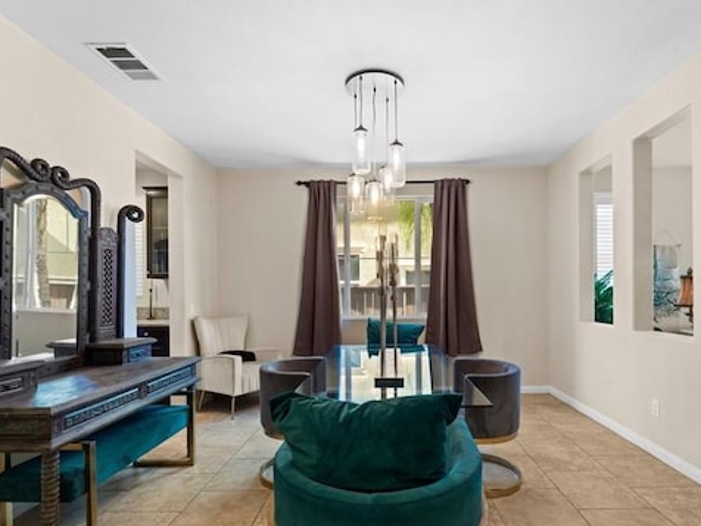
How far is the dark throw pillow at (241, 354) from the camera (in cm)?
473.4
